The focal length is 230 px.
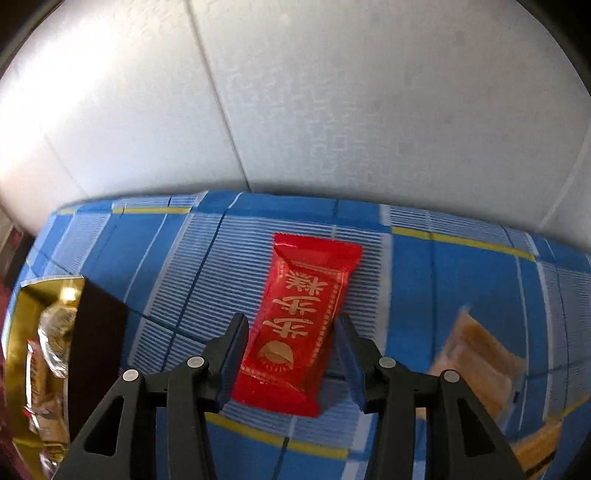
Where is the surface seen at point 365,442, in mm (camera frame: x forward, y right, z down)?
(91, 42, 104)

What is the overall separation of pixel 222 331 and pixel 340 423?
0.306ft

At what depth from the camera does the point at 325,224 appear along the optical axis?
17.0 centimetres

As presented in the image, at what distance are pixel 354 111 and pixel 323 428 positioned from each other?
0.22 m

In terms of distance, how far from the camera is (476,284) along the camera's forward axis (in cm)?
12.4

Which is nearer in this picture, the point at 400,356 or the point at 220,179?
the point at 400,356

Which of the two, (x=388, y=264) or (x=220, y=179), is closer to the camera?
(x=388, y=264)

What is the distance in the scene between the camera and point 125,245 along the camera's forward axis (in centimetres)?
20.0

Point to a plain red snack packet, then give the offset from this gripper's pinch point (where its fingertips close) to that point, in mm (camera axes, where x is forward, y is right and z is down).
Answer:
[299, 325], offset (-10, 3, 0)

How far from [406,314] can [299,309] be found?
6.8cm

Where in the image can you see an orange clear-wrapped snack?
(477, 362)

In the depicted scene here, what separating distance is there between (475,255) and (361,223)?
0.10 m

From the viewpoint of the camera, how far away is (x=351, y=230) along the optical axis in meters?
0.16

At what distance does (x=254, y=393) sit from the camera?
0.357 feet

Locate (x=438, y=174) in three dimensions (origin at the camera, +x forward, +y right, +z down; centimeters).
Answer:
(17.0, 13.8, -7.9)

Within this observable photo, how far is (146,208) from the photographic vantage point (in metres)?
0.23

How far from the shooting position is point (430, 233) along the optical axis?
0.15 meters

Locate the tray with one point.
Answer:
(22,332)

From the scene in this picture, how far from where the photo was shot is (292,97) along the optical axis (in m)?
0.15

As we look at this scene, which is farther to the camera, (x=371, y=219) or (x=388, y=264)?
(x=371, y=219)
